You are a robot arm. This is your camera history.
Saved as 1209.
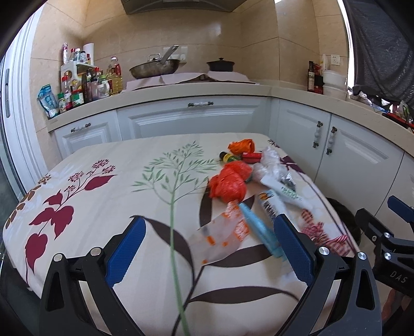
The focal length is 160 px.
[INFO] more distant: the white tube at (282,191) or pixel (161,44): Pixel (161,44)
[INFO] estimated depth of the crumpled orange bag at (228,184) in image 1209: 21.5 centimeters
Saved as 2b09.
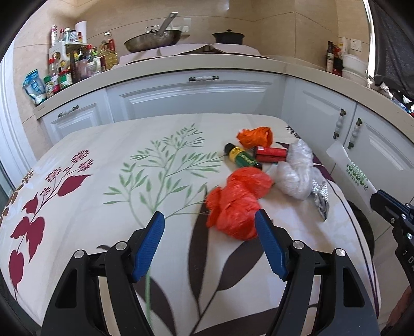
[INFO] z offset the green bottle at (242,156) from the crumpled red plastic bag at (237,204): 8.8 centimeters
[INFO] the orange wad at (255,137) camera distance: 24.2 centimeters
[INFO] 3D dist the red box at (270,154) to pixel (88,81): 67.0 centimeters
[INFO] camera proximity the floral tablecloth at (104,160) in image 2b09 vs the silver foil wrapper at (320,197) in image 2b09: The silver foil wrapper
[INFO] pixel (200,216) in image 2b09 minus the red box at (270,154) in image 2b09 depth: -5.9 centimeters
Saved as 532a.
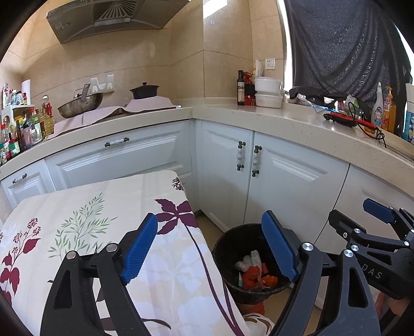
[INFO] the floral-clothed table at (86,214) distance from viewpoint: 30.2 centimeters
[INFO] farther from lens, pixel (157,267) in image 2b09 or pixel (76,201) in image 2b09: Pixel (76,201) in image 2b09
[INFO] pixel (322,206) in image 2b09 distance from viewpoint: 14.8 centimeters
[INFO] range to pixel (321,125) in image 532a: 33.9 centimeters
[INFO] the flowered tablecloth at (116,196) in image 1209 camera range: 25.1 centimeters
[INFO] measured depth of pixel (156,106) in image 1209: 64.3 centimeters
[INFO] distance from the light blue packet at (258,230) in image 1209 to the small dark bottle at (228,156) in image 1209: 18.4 centimeters
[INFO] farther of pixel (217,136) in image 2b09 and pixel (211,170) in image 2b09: Pixel (217,136) in image 2b09
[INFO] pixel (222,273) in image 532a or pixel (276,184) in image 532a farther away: Pixel (276,184) in image 532a
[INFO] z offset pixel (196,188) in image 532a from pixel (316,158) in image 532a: 66.1 centimeters
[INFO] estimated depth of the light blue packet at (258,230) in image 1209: 17.8 centimeters
